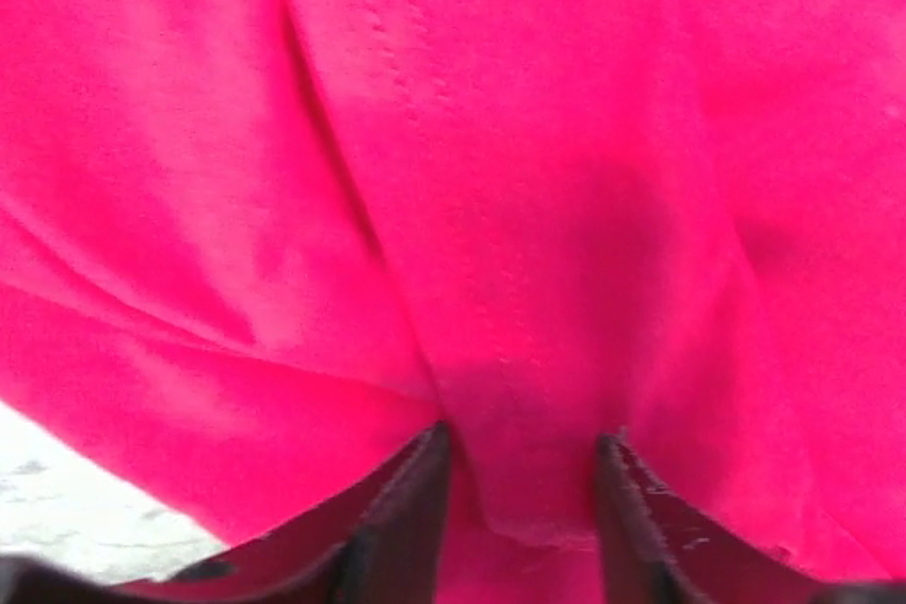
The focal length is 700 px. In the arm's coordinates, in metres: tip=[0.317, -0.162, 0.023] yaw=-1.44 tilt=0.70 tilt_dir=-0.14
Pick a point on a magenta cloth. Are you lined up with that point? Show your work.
Magenta cloth: pixel (761, 203)
Going straight down, the gripper lands at: (520, 446)
Gap right in the image ≈ 0.054 m
Gap up in the image ≈ 0.051 m
Image right, in the arm's axes = (cos(yaw), sin(yaw)) = (cos(-1.44), sin(-1.44)) = (0.130, -0.991)
Image up, in the arm's axes = (-sin(yaw), cos(yaw)) = (0.991, 0.130)
Move = gap right × image right + gap up × image up = 0.054 × (0.130, -0.991) + 0.051 × (0.991, 0.130) = (0.058, -0.047) m
New position = tip + move = (0.317, -0.162) + (0.058, -0.047) = (0.375, -0.209) m
Length of the move = √(0.058² + (-0.047)²) = 0.075 m
Lined up (within 0.02 m)? 0.075 ≥ 0.02, so no
